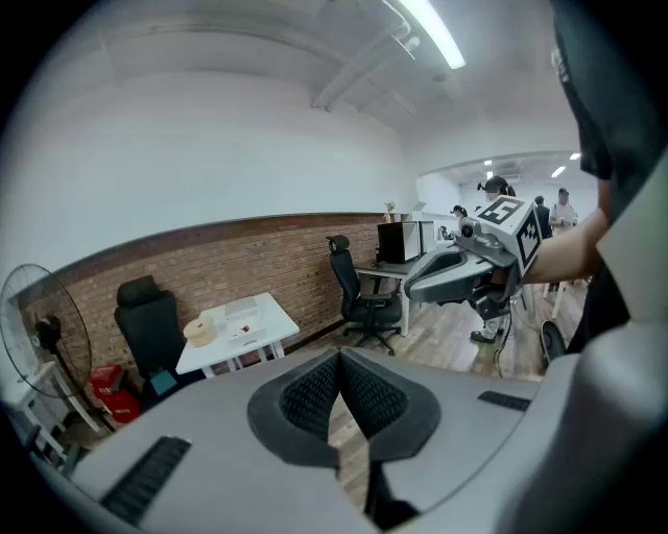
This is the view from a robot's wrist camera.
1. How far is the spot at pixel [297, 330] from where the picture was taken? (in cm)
77.2cm.
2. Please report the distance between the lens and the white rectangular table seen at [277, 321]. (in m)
0.843m.
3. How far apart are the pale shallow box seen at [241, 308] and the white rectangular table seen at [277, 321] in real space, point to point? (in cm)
25.5cm.
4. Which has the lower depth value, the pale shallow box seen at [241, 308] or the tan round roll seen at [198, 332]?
The tan round roll.
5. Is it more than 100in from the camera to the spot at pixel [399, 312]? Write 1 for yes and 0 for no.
0
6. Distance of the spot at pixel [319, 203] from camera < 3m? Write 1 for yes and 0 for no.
1
